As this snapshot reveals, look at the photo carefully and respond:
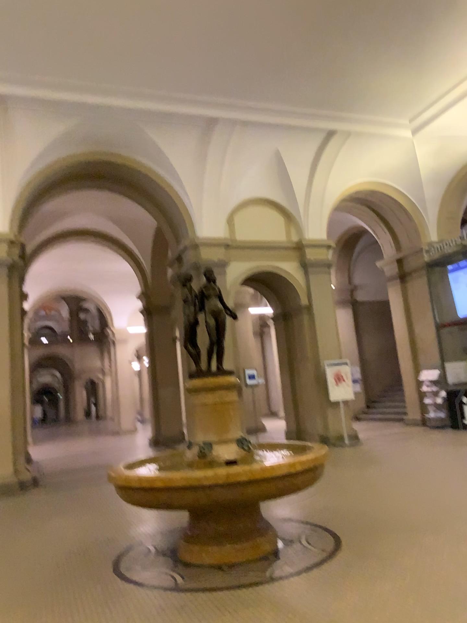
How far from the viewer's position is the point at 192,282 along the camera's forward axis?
4832mm

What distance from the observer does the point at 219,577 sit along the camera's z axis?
3822 millimetres

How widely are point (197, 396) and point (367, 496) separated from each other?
1929 mm

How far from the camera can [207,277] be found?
488 cm

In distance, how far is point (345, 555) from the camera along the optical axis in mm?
3904

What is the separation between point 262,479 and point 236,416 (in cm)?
99

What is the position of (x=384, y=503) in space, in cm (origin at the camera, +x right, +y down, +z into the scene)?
(139, 182, 472)

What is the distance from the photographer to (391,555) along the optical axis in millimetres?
3811

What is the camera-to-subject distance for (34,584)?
12.7 feet

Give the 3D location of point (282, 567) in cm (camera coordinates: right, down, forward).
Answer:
(37, 197, 387)

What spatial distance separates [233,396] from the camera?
4695 mm

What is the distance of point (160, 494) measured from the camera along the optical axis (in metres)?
3.77

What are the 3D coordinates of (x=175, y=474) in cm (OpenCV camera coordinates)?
(-41, 122, 371)

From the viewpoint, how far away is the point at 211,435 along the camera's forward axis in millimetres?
4652
